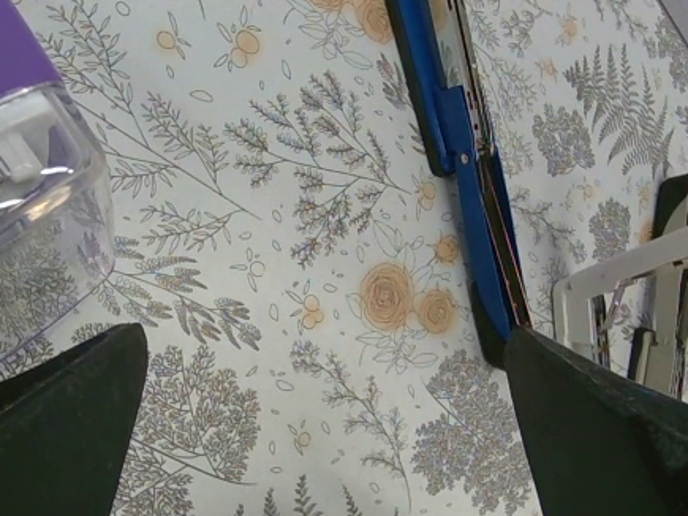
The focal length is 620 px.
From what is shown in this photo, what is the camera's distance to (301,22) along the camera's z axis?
13.00 inches

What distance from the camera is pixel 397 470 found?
36.3cm

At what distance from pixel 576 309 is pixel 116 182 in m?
0.315

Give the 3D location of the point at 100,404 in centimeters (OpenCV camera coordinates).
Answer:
(-4.8, 2.9, 12.0)

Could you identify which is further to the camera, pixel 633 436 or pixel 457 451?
pixel 457 451

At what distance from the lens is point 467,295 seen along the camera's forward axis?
0.398 metres

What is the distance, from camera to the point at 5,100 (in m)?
0.074

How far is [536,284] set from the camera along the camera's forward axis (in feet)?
1.438

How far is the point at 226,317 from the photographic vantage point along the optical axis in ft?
0.994

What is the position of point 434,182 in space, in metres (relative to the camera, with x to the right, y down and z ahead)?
(0.055, -0.046, 0.383)

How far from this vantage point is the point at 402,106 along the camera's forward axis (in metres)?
0.369

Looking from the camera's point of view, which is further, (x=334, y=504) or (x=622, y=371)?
(x=622, y=371)

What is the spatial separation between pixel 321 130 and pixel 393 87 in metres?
0.059

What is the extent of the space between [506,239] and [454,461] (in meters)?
0.143

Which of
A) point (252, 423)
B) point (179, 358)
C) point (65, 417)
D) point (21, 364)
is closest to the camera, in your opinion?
point (65, 417)

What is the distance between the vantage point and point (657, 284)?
20.18 inches

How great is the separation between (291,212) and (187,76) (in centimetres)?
8.4

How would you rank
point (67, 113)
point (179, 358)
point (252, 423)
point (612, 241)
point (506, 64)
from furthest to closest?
1. point (612, 241)
2. point (506, 64)
3. point (252, 423)
4. point (179, 358)
5. point (67, 113)

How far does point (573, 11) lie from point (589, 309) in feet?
0.730

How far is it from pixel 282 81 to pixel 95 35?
9.4 centimetres

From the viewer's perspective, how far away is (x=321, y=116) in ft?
1.105

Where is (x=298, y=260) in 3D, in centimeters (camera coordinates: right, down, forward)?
(-2.4, 0.1, 32.7)
